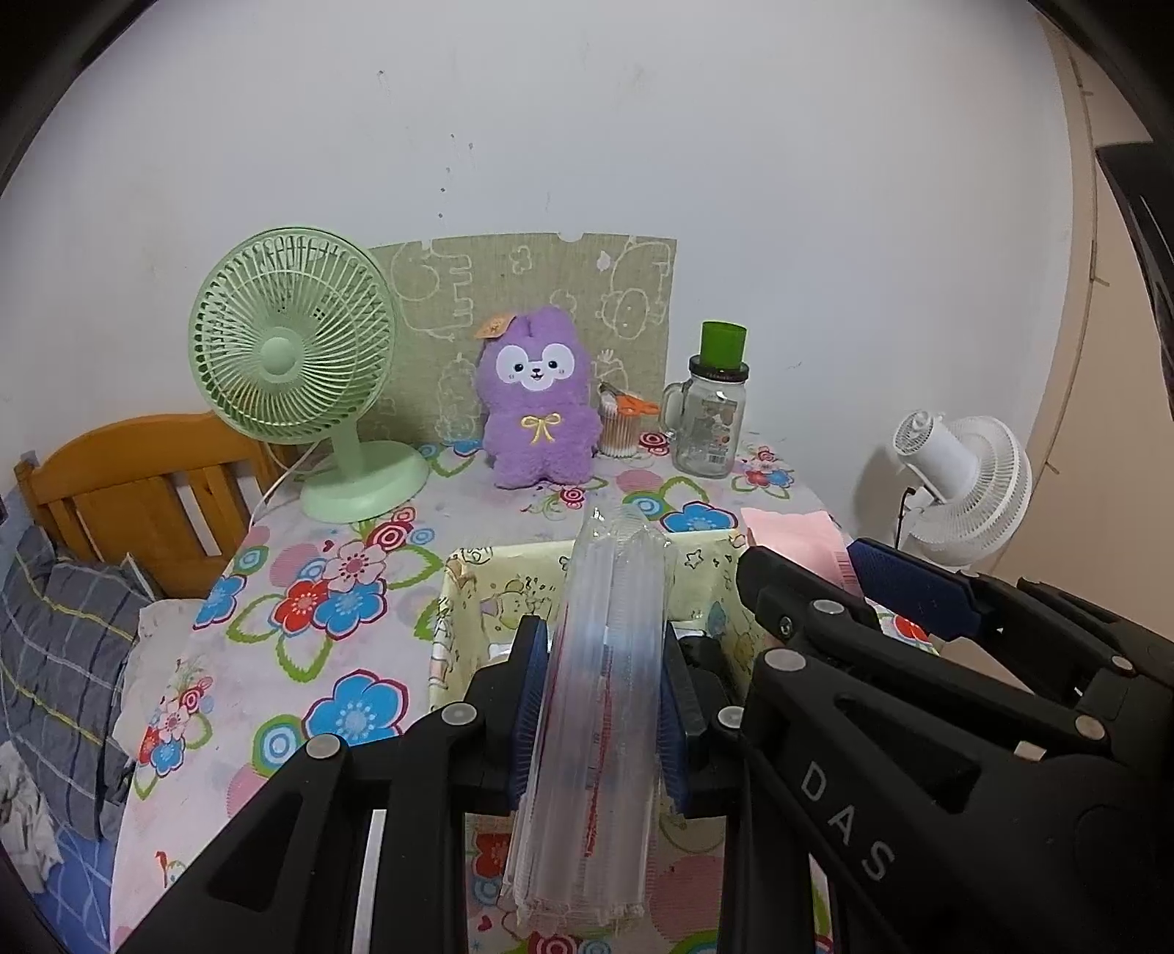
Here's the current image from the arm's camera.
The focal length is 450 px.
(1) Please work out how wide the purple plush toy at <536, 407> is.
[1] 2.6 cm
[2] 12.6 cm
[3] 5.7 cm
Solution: [2] 12.6 cm
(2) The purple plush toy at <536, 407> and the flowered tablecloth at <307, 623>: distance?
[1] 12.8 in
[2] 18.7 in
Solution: [1] 12.8 in
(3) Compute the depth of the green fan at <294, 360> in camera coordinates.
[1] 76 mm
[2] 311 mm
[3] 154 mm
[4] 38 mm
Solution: [2] 311 mm
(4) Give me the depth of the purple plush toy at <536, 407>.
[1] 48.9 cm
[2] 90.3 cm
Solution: [1] 48.9 cm
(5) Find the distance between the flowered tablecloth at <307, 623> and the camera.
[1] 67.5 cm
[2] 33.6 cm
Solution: [2] 33.6 cm
